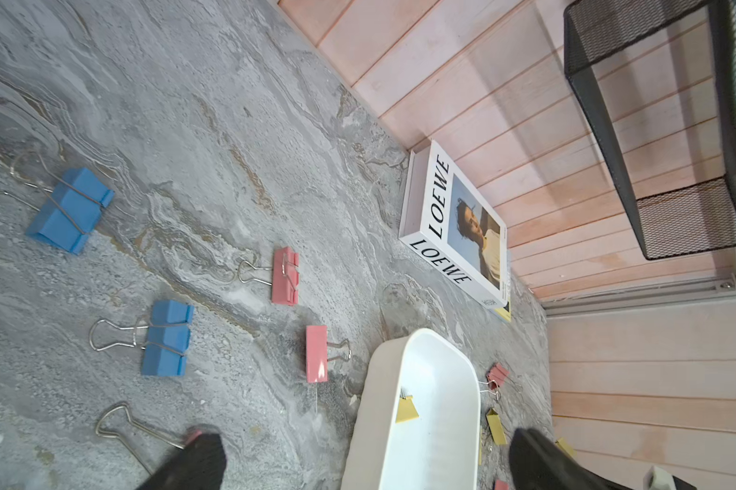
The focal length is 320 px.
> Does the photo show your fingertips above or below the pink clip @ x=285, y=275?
Below.
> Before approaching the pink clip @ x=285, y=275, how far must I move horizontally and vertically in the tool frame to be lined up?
Left: 3.0 in, down: 2.2 in.
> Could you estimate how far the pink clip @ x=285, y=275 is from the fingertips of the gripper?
About 8.6 in.
